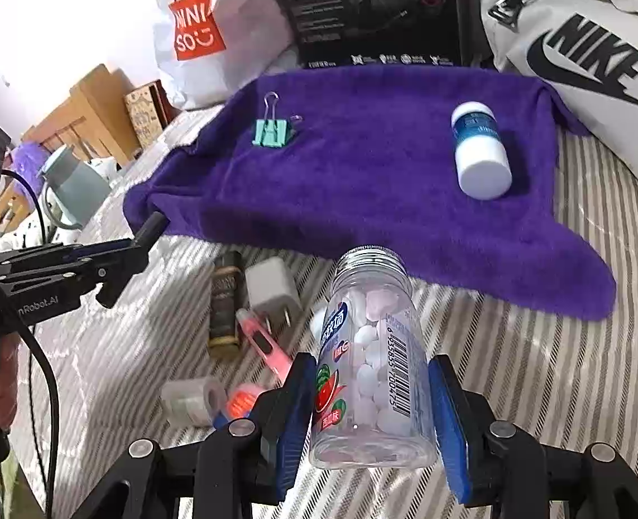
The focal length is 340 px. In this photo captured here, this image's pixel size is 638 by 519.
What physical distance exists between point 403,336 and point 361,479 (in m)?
0.097

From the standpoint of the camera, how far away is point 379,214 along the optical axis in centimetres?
23.2

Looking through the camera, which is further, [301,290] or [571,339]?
[301,290]

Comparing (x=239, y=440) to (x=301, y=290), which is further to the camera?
(x=301, y=290)

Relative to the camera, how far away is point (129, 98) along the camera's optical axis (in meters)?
0.749

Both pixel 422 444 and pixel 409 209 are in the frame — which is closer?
pixel 422 444

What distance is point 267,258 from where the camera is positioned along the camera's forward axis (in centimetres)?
24.9

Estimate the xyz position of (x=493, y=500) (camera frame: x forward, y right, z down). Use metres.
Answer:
(0.053, 0.035, 0.052)

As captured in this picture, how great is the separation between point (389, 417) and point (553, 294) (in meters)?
0.126

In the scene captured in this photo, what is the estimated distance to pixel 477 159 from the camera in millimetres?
190

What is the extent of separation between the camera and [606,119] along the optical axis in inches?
6.80

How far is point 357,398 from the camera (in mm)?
85

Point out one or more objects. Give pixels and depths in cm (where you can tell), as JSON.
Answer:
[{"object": "blue-and-white bottle", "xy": [480, 150], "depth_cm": 19.2}, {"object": "clear candy bottle", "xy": [373, 365]}, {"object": "teal binder clip", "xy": [272, 131], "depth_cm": 32.0}, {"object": "tape roll", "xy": [190, 401], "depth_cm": 17.0}]

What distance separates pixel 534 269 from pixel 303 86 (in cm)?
31.4

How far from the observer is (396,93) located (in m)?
0.307

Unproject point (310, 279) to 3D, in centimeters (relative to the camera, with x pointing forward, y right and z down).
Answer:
(22.4, -0.6, 1.3)

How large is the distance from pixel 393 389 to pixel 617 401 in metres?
0.139

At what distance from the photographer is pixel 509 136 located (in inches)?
9.39
